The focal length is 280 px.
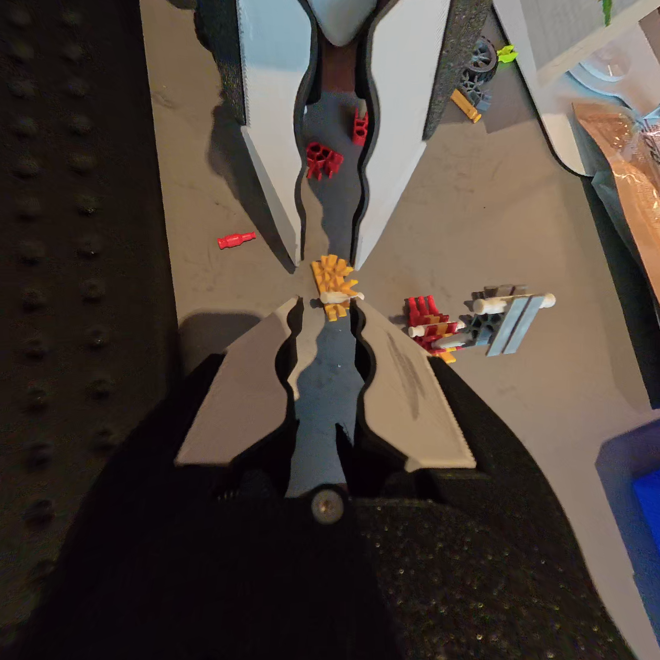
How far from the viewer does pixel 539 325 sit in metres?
0.191

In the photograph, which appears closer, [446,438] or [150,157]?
[446,438]

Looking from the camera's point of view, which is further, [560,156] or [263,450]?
[560,156]

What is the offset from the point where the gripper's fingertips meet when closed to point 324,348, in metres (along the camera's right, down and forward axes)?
(-0.004, 0.026, 0.009)

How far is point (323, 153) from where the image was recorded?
0.185m

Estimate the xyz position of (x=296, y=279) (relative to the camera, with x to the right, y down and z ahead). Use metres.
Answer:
(-0.020, -0.030, 0.166)

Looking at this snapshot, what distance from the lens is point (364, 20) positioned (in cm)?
10.9

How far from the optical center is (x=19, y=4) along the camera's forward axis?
144mm

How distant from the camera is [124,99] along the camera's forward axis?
0.148 metres

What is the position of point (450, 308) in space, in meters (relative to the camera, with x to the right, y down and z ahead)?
(0.079, -0.014, 0.182)

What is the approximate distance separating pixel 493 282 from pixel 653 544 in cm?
19.1

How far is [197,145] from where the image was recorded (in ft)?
0.562

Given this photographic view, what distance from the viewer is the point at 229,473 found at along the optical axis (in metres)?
0.062

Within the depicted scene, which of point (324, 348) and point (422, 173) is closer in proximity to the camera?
point (324, 348)

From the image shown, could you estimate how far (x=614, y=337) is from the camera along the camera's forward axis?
0.659 feet

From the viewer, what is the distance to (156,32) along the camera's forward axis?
181mm

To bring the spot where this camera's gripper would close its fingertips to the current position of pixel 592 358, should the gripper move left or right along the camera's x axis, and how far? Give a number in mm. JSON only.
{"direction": "right", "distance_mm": 184}

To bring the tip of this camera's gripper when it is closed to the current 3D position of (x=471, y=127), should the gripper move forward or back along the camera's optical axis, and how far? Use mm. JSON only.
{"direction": "forward", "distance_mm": 64}

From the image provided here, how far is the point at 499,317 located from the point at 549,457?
12.4cm

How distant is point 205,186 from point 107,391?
0.410 feet

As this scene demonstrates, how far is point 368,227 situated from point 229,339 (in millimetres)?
94

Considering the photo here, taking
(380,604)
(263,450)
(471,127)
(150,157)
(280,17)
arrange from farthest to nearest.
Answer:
(471,127) → (150,157) → (280,17) → (263,450) → (380,604)

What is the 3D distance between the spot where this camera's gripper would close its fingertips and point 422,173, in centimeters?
12.6

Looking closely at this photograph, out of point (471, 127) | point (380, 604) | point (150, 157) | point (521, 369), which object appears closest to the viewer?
point (380, 604)

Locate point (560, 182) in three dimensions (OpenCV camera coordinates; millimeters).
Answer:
(184, -118, 221)

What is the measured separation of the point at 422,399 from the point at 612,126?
0.315 metres

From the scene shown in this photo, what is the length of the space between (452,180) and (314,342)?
0.520 feet
